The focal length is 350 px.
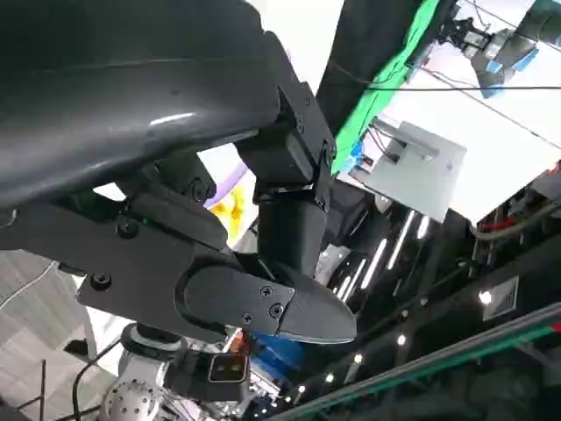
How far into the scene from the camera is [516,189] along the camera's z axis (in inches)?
88.93

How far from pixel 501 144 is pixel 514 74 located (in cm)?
100.0

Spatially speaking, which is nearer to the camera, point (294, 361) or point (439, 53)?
point (439, 53)

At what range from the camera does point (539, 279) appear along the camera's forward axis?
11.275ft

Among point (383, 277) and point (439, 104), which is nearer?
point (439, 104)

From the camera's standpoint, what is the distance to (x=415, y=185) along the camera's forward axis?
1567mm

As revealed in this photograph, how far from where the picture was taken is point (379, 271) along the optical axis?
5.562 meters

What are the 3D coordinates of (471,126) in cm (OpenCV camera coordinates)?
(116.6, -53.6, 214.8)

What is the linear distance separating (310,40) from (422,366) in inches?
163.30

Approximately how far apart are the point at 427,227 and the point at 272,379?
3593 millimetres

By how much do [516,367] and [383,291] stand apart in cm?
261.8

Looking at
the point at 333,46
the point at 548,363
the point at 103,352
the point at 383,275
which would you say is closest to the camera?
the point at 103,352

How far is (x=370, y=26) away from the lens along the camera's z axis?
0.807 meters

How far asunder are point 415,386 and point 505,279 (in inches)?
63.28

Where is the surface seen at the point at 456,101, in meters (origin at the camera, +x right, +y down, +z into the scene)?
(1.050, -0.681, 2.103)

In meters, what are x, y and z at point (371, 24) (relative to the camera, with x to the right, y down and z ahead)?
(0.202, -0.441, 0.804)

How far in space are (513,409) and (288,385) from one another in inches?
148.49

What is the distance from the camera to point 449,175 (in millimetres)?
1613

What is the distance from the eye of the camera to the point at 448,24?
1196 millimetres

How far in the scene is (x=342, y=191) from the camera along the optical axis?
236.2 centimetres

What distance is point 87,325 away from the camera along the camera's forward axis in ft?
1.273

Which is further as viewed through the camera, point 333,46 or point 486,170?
point 486,170

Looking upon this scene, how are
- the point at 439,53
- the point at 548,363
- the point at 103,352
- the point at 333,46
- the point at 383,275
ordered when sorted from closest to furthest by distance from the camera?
the point at 103,352, the point at 333,46, the point at 439,53, the point at 548,363, the point at 383,275
